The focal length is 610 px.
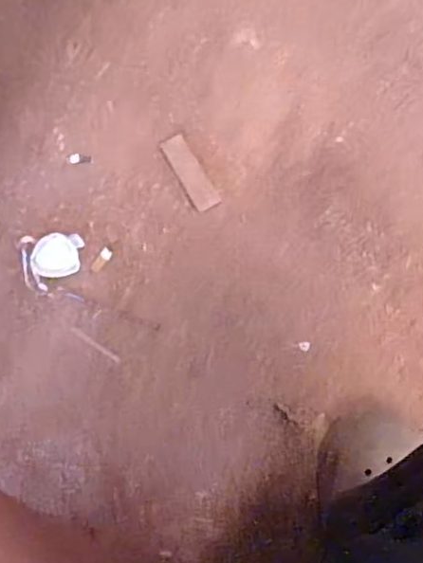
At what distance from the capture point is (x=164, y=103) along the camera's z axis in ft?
2.076

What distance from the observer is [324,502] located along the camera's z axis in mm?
603

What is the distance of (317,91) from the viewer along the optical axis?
64.8cm

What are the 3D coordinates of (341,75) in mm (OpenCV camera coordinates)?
(133, -204, 651)

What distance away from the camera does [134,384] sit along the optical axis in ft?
2.040

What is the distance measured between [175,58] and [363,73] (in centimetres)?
19.0

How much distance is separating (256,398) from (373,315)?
0.505 ft

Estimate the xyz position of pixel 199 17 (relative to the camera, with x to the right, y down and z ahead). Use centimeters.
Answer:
(-1.0, -25.2, 64.3)

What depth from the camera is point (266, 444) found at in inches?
24.33

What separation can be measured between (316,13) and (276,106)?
10.0 centimetres

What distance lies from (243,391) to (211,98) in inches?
11.61

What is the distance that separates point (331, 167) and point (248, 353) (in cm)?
20.7

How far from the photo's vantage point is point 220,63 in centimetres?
64.3

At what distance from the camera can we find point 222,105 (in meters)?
0.639

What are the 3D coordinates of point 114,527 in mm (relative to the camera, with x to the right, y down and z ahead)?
(-101, 254, 604)

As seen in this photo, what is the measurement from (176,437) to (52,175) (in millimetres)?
288

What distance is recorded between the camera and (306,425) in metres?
0.616

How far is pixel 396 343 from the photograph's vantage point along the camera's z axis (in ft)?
2.124
